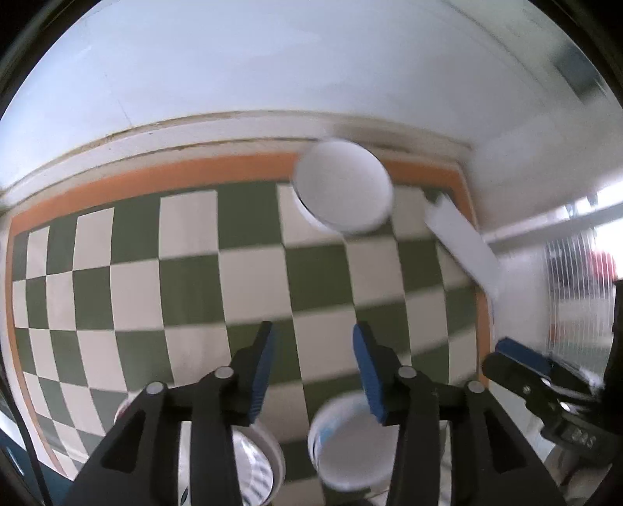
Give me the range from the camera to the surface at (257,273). 264 millimeters
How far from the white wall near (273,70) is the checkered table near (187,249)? 224 millimeters
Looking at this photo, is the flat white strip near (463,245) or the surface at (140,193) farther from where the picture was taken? the flat white strip near (463,245)
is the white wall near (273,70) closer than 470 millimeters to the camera yes
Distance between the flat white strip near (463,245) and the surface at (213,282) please 369 millimeters
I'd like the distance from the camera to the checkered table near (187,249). 245 millimeters
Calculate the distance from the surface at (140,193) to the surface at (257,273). 193 millimeters
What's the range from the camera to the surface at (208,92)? 203 millimeters
